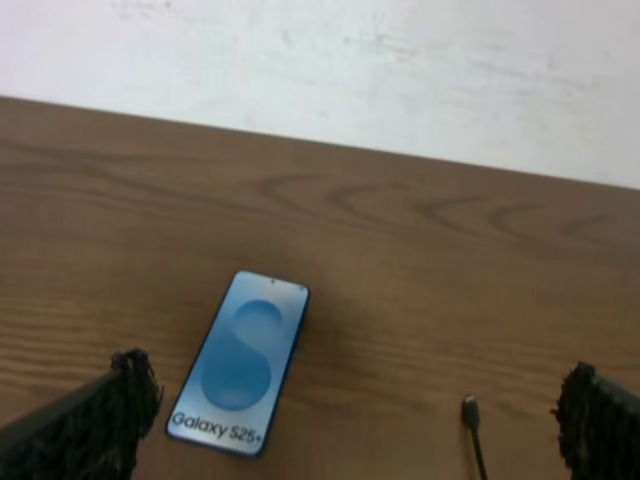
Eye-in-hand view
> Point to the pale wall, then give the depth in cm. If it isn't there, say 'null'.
<462, 67>, 49 centimeters
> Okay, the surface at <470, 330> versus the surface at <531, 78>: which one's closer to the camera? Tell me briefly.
The surface at <470, 330> is closer.
